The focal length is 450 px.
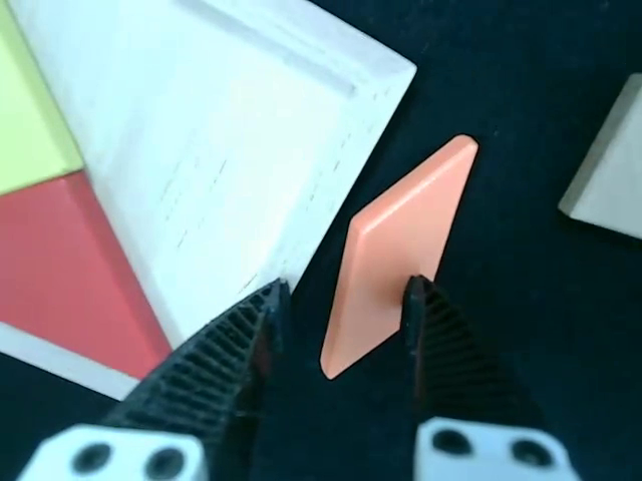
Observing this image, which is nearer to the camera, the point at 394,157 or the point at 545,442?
the point at 545,442

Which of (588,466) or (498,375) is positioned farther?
(588,466)

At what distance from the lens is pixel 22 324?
0.131 metres

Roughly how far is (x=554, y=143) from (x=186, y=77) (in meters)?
0.092

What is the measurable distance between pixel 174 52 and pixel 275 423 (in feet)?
0.377

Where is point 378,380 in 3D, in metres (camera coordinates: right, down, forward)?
(0.020, 0.046, 0.143)

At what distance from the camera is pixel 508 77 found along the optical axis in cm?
10.9

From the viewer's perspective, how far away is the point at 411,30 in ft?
0.347

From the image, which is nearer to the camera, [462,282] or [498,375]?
[498,375]

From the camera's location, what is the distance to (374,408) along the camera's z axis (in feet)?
0.482

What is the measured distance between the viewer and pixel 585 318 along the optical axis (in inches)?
5.27

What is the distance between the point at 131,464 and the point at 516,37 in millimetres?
116

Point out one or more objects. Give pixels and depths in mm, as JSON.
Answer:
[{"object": "orange parallelogram", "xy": [395, 262], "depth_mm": 122}, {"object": "pale grey block", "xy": [612, 170], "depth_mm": 109}]

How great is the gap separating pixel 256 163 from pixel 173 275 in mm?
41

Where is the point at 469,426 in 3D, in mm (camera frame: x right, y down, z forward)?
(26, 33, 78)

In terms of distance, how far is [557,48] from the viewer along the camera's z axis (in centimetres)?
10.7

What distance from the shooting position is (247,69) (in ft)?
0.355

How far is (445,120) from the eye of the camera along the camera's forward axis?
0.371 ft
